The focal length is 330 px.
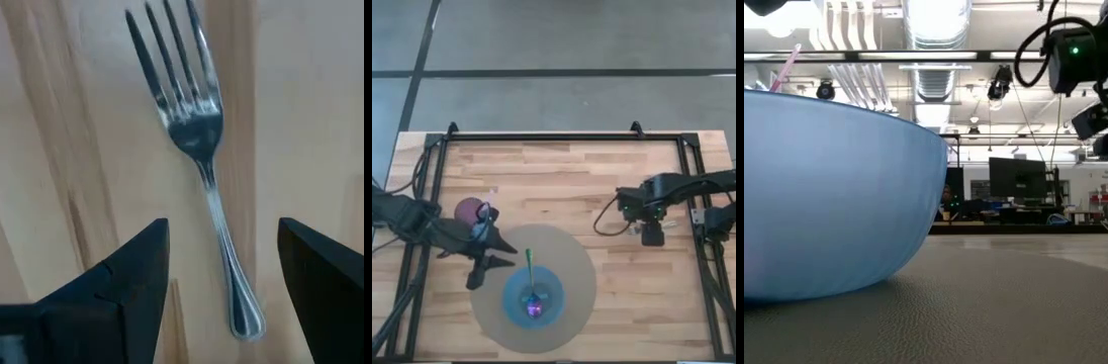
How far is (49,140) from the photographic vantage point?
0.154 meters

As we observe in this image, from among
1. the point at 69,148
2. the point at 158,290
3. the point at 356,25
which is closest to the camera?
the point at 158,290

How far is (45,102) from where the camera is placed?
0.147 metres

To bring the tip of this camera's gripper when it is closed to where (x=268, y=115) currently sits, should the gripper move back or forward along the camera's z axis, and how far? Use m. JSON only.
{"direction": "forward", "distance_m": 0.037}

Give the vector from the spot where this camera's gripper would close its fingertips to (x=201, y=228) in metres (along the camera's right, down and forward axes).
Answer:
(-0.006, 0.006, 0.061)

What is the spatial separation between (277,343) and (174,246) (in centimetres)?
9.5

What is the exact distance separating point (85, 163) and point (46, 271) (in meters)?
0.070

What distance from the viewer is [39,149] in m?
0.156

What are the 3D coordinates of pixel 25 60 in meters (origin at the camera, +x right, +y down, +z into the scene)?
(-0.065, -0.051, 0.140)

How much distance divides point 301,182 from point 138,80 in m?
0.090

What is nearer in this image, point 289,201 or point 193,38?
point 193,38

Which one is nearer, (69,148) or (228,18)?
(228,18)

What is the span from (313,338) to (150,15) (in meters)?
0.126

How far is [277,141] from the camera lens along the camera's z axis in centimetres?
15.0

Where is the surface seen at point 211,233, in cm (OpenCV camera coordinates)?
(1.6, 2.6, 17.1)

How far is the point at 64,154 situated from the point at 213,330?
0.440 ft

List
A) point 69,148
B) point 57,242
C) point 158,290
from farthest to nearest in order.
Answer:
point 57,242 > point 69,148 > point 158,290

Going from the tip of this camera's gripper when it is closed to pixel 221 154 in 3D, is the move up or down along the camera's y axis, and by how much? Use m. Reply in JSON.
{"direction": "up", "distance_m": 0.030}

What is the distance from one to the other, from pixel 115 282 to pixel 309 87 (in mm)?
118

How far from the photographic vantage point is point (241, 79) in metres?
0.140

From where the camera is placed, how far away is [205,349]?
205 millimetres

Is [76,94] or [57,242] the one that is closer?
[76,94]

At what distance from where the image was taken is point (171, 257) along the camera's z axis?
178mm

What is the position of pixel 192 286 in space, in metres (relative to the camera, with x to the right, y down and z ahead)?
(0.006, 0.059, 0.186)

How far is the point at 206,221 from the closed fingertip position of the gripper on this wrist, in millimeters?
60

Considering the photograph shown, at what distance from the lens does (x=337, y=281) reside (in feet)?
0.226

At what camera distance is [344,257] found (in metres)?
0.074
